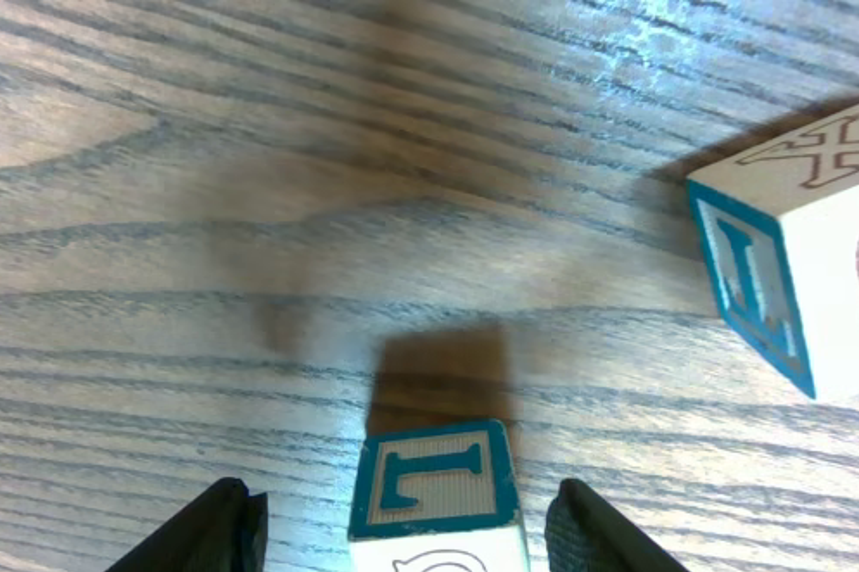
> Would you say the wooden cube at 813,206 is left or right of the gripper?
The wooden cube at 813,206? right.
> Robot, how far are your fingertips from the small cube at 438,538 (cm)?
1.2 cm away.
